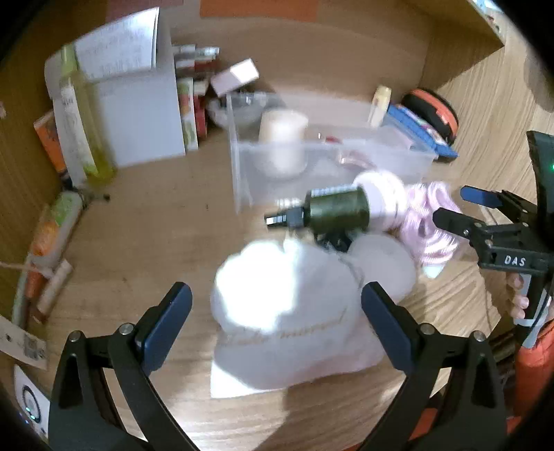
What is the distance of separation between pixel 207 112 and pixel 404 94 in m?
0.48

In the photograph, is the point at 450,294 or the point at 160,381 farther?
the point at 450,294

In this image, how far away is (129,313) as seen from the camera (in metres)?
0.14

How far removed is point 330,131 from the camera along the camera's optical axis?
0.34 meters

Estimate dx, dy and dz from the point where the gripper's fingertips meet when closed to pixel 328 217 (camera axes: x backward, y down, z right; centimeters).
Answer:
(-4.7, -4.0, 4.4)

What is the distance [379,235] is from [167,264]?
0.620 feet

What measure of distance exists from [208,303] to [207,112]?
0.930 ft

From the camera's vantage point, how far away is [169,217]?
20.5 cm

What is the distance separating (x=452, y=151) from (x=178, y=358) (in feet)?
1.84

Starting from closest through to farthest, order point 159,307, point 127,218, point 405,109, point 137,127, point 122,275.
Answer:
point 159,307 → point 122,275 → point 127,218 → point 137,127 → point 405,109

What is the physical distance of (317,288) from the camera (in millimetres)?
117

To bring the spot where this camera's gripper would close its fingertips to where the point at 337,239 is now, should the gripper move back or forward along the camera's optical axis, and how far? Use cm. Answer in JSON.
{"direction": "forward", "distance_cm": 6.0}

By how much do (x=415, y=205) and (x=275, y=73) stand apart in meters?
0.34

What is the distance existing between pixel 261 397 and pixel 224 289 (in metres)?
0.08

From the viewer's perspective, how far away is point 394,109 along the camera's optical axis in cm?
37.7

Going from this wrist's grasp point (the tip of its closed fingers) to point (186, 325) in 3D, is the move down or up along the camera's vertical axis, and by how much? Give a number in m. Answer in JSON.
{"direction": "down", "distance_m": 0.042}

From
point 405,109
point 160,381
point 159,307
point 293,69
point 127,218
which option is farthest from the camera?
point 405,109

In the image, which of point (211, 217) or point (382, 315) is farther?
point (211, 217)

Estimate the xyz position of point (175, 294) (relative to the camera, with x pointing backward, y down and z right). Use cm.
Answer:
(-8.8, 3.3, -4.8)

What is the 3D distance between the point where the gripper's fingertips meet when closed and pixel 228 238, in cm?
8.2

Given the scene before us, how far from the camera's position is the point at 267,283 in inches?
4.66

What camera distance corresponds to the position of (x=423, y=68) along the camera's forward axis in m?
0.34

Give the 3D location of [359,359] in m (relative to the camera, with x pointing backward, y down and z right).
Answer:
(-0.106, 0.084, 0.052)

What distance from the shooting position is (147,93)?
0.654 ft

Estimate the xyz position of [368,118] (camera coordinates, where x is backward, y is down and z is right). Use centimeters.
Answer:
(-32.2, -18.8, 16.3)

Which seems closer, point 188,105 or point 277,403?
point 277,403

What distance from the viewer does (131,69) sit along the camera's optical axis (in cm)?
14.1
